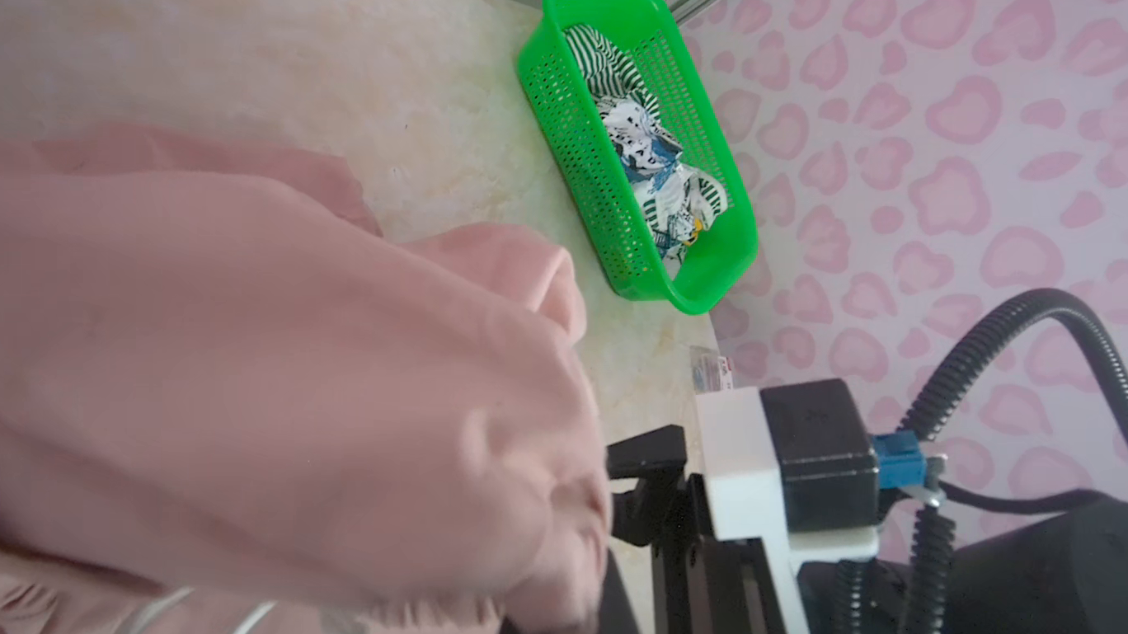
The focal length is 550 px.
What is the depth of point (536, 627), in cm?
7.3
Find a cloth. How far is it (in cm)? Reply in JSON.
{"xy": [680, 199], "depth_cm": 68.6}
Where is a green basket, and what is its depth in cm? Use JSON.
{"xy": [609, 0], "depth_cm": 67.5}
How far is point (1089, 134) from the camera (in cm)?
56.4
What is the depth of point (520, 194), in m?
0.589
